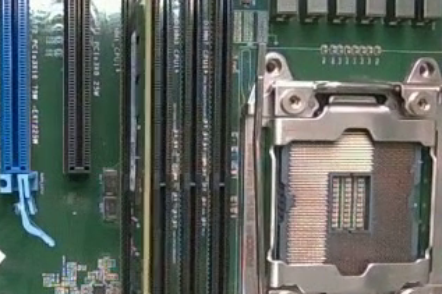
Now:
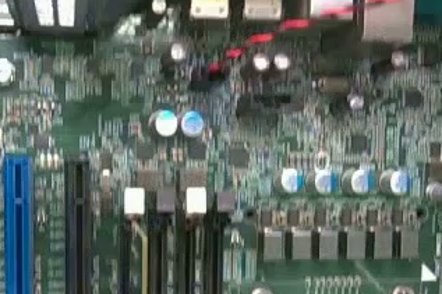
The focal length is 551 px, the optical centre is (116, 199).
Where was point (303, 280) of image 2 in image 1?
[319, 47]
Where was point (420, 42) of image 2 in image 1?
out of view
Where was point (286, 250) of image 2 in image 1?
[300, 7]
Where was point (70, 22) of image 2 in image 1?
out of view
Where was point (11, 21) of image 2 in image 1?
out of view
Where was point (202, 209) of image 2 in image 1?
out of view
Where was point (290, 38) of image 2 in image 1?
out of view
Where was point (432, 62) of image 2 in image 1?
out of view
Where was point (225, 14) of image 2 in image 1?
out of view
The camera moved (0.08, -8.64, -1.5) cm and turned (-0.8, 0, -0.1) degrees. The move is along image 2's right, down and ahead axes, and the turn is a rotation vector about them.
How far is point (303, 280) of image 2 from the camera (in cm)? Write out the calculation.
In image 1: (319, 47)
Lens distortion: small
Corrected for the turn = (319, 47) rotated by (0.8, 0, 0.1) degrees = (320, 39)
Parallax in y = 39 − 280 = -241 px
Pixels from centre = 39 − 199 = -160 px
Depth = (focal length × move down − pixels from centre × move ahead) / parallax = (551 × (-8.64) − (-160) × (-1.5)) / (-241) = (-4760.64 − 240) / (-241) = -5000.64 / (-241) = 20.7 cm
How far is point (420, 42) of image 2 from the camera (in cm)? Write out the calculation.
In image 1: out of view, so can't triangulate
Estimated depth ≈ 20.2 cm
